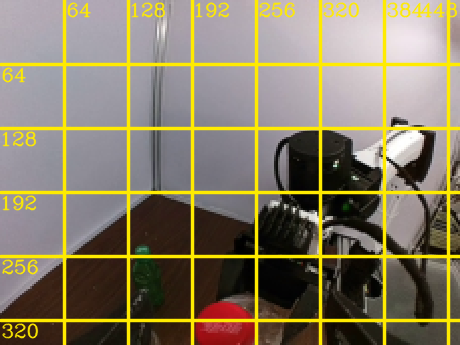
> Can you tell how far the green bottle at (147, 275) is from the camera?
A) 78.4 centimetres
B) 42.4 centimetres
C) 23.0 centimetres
B) 42.4 centimetres
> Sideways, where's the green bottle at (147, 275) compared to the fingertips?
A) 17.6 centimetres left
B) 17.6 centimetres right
A) 17.6 centimetres left
